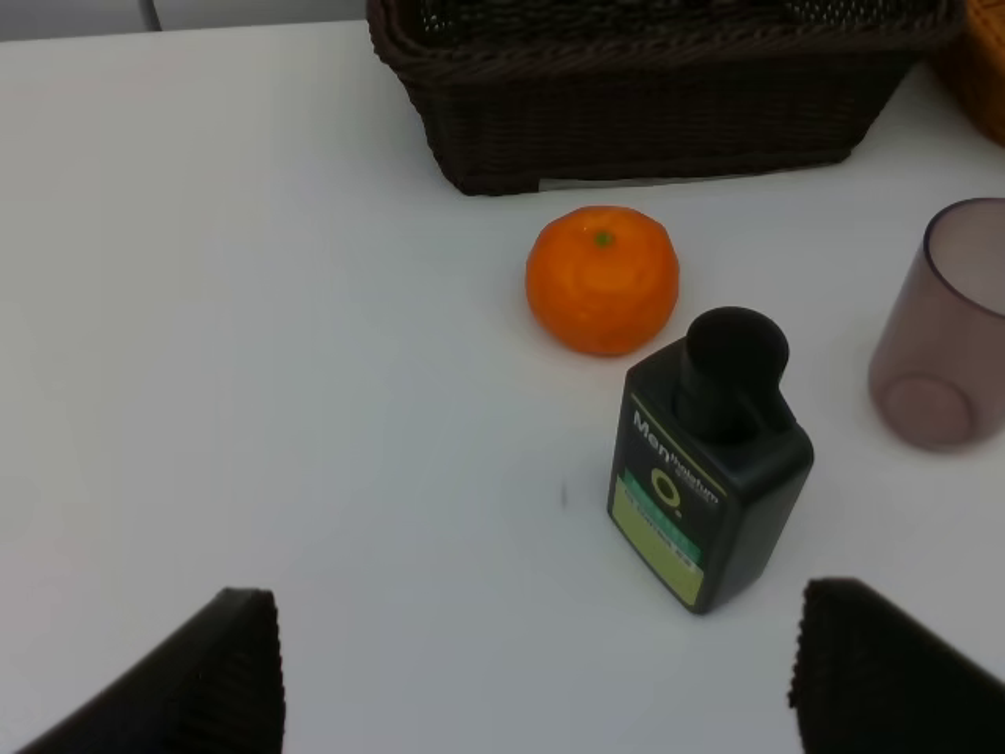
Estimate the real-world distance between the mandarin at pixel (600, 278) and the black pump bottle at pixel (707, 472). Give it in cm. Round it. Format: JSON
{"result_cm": 14}
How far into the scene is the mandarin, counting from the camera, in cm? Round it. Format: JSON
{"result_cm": 44}
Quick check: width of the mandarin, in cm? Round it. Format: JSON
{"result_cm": 7}
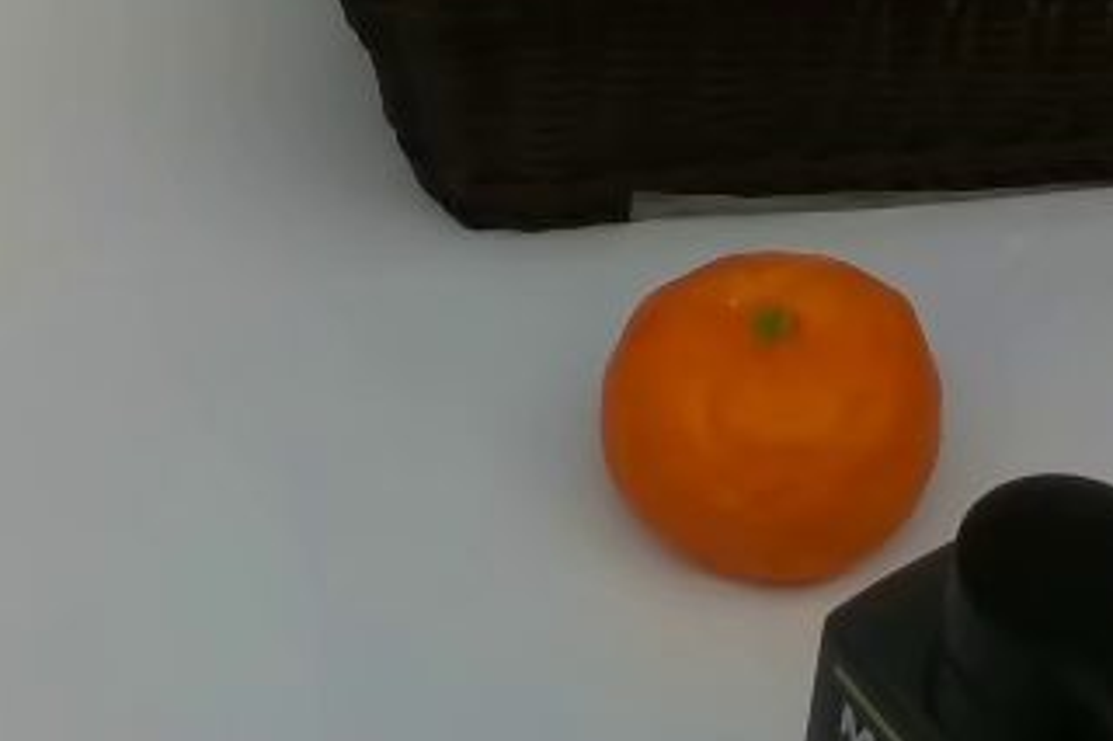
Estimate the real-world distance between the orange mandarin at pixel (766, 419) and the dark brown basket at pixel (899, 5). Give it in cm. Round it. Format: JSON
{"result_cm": 12}
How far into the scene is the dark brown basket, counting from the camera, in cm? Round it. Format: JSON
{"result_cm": 48}
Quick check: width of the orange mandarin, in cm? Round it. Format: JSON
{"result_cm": 7}
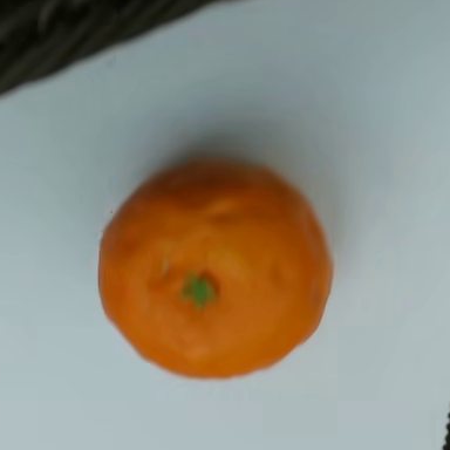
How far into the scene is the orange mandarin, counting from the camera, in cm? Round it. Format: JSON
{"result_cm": 20}
